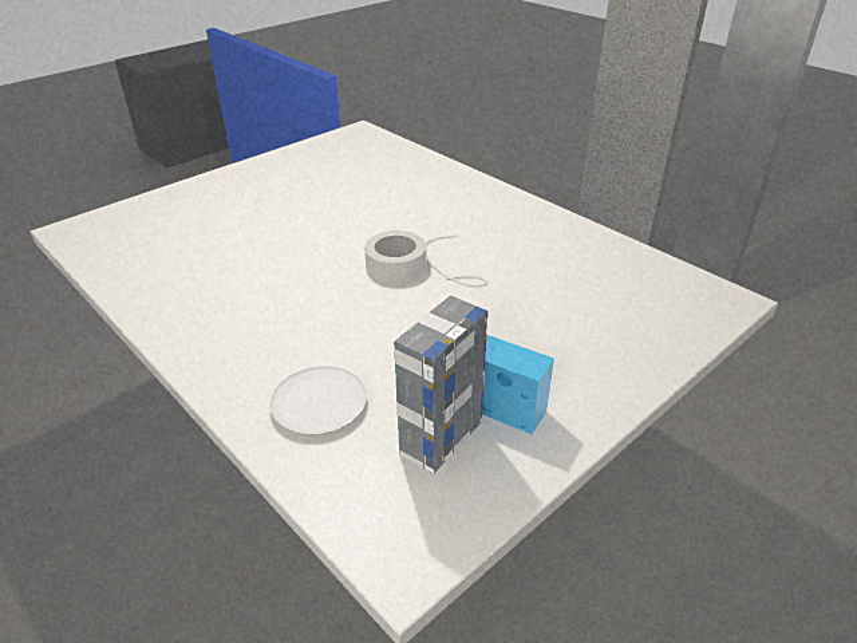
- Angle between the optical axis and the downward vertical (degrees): 52
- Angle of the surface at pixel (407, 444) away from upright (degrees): 0
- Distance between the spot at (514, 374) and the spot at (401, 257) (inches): 15.6
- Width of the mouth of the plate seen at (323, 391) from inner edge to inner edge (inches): 5.3
